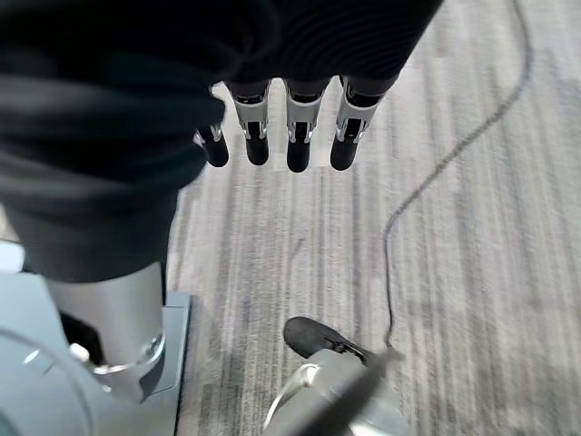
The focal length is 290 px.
**Is point 385,108 nearer to the camera than point 369,312, or the other way round?**
point 369,312

**How far apart, point to point, are point 444,259 and point 389,302?**
12.5 centimetres

**In this picture, how far from the camera is point 348,94?**
11.6 centimetres

**I'd like to know the distance between point 385,108 and point 348,94.**
58.8 centimetres

